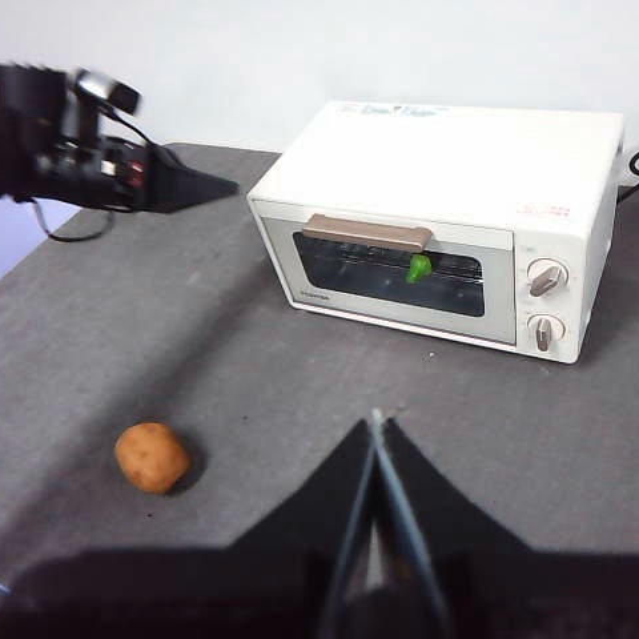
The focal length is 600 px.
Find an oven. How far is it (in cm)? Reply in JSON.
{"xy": [475, 159], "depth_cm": 63.0}
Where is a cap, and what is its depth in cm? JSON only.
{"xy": [416, 268], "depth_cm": 63.6}
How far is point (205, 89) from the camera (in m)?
1.080
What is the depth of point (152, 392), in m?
0.753
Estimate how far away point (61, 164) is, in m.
0.530
